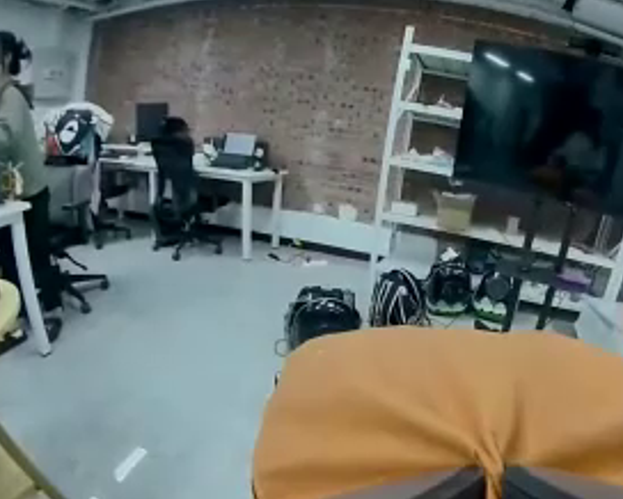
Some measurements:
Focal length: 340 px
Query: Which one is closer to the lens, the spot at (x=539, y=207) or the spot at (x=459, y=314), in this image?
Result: The spot at (x=539, y=207)
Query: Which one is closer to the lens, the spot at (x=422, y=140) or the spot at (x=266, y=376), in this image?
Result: The spot at (x=266, y=376)
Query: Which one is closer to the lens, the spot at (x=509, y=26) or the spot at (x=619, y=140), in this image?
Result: The spot at (x=619, y=140)
